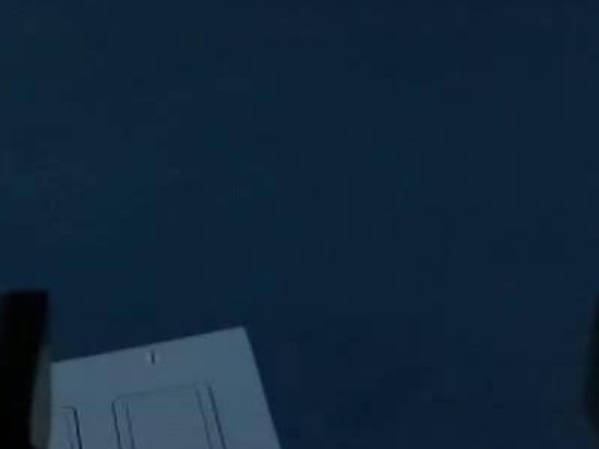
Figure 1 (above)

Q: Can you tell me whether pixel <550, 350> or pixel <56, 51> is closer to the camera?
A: Pixel <550, 350>.
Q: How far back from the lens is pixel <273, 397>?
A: ~37.9 cm.
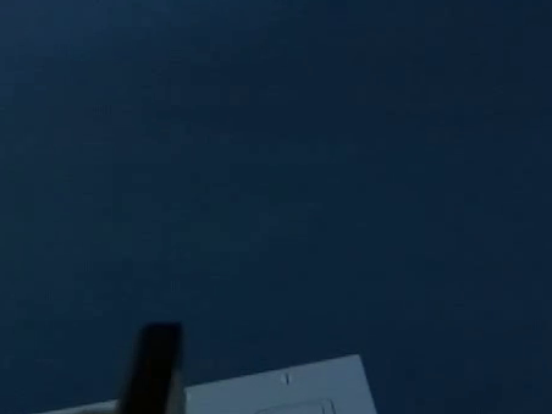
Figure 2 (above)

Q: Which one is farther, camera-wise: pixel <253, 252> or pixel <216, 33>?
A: Pixel <216, 33>.
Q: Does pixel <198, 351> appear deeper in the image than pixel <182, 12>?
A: No.
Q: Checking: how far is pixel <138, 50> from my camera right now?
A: ~61.9 cm.
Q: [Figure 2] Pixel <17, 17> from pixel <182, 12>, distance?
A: ~13.0 cm.
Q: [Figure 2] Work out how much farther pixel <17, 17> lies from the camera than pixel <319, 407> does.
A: ~29.0 cm.
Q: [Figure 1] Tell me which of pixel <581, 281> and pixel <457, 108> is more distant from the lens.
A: Pixel <457, 108>.
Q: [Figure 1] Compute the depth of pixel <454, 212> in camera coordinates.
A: ~43.8 cm.
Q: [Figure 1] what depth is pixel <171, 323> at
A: ~40.0 cm.
